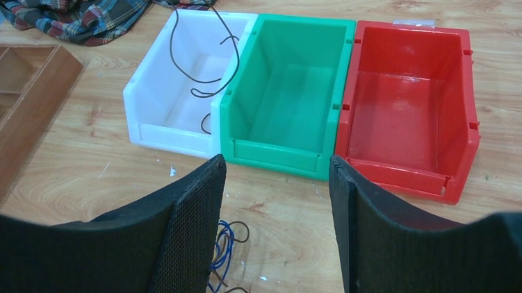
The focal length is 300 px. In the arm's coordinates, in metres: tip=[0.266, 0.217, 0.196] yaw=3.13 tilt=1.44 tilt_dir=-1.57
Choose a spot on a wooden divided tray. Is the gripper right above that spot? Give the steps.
Wooden divided tray: pixel (25, 98)
Where the gripper would land: (308, 241)
Offset right in the picture ≈ -0.367 m
Offset up in the picture ≈ 0.179 m
Picture right, in the arm's axes = (cos(yaw), sin(yaw)) = (cos(3.13), sin(3.13)) = (-1.000, 0.012)
Picture up, in the arm's axes = (-sin(yaw), cos(yaw)) = (-0.012, -1.000)
Move = offset right · picture right + offset up · picture up = -0.367 · (-1.000, 0.012) + 0.179 · (-0.012, -1.000) = (0.365, -0.183) m
New position = tip + move = (0.266, 0.217) + (0.365, -0.183) = (0.631, 0.034) m
Distance to move = √(0.365² + (-0.183)²) = 0.408 m
Lined up (within 0.02 m)? 0.408 ≥ 0.02, so no
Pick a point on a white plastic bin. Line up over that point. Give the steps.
White plastic bin: pixel (166, 112)
Where the gripper would land: (308, 241)
Offset right in the picture ≈ -0.184 m
Offset up in the picture ≈ 0.166 m
Picture right, in the arm's axes = (cos(yaw), sin(yaw)) = (cos(3.13), sin(3.13)) = (-1.000, 0.012)
Picture up, in the arm's axes = (-sin(yaw), cos(yaw)) = (-0.012, -1.000)
Move = offset right · picture right + offset up · picture up = -0.184 · (-1.000, 0.012) + 0.166 · (-0.012, -1.000) = (0.182, -0.168) m
New position = tip + move = (0.266, 0.217) + (0.182, -0.168) = (0.448, 0.049) m
Distance to move = √(0.182² + (-0.168)²) = 0.248 m
Lined up to begin with (within 0.02 m)? 0.248 ≥ 0.02, so no
